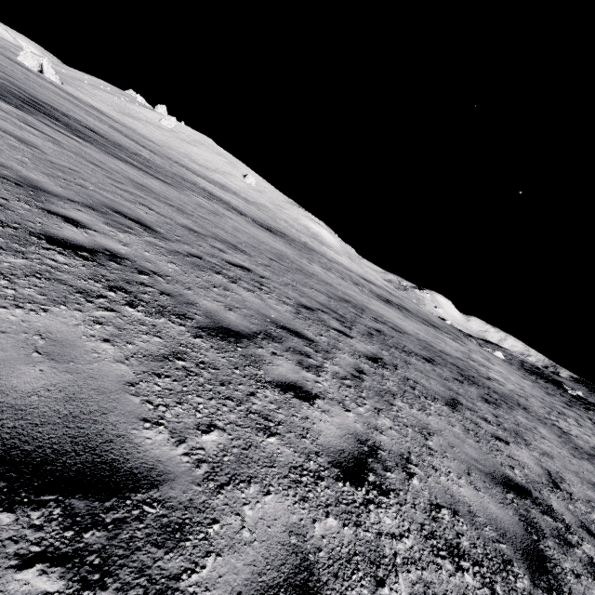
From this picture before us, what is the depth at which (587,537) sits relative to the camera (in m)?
4.32

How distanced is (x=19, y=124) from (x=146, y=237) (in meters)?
7.35

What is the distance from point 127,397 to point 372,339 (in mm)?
7439

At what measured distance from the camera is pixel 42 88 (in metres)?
30.5

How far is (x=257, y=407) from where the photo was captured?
2.82m

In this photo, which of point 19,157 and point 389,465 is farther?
point 19,157

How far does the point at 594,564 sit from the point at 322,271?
17.6 metres

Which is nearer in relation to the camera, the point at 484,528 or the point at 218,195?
the point at 484,528

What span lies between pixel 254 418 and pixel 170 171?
29867 millimetres

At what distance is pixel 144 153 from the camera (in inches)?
1149

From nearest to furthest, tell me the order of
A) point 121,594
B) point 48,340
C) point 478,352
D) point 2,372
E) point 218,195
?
1. point 121,594
2. point 2,372
3. point 48,340
4. point 218,195
5. point 478,352

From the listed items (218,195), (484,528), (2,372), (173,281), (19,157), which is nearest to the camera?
(2,372)

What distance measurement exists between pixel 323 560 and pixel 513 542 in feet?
8.84

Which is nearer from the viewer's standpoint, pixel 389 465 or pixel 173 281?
pixel 389 465

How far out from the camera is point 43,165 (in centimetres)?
627

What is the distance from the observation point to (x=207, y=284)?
520cm

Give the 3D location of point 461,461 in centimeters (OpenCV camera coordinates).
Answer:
(238, 238, 431)

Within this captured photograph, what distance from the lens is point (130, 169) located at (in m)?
13.3

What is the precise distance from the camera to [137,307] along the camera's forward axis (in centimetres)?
325

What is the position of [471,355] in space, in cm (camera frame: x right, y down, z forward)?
(1551, 517, 2647)

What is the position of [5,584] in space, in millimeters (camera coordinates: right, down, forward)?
(-1053, 1033, 1071)

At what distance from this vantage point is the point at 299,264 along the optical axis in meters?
16.3

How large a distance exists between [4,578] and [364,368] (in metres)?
5.29
